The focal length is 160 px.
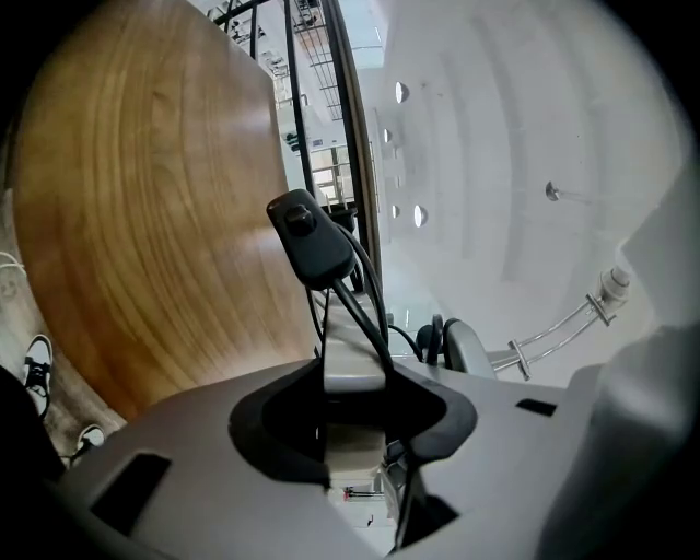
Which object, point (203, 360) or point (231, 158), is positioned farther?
point (231, 158)

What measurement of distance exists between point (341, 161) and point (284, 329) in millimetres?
7678

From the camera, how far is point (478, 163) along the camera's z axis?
2461mm

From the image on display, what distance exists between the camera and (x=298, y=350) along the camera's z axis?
0.496 meters

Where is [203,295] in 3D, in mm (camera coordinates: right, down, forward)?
(-208, 22, 190)

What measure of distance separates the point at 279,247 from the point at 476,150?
14.012 ft

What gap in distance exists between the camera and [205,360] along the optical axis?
17.3 cm

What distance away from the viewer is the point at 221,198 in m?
0.226

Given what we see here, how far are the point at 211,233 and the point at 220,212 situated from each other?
0.045 metres

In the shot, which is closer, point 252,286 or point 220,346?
point 220,346

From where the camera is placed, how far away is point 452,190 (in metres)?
3.498

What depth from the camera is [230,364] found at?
0.217 metres

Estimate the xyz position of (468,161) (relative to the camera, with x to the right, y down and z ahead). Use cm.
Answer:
(258.4, -261.6, 268.6)

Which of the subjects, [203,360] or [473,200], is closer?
[203,360]

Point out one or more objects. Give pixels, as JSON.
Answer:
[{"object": "black cord switch", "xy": [311, 242]}, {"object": "table", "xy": [142, 218]}]

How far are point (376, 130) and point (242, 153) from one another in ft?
25.460

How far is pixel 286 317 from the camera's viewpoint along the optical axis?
44.8 cm

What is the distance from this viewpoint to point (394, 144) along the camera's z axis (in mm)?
5133
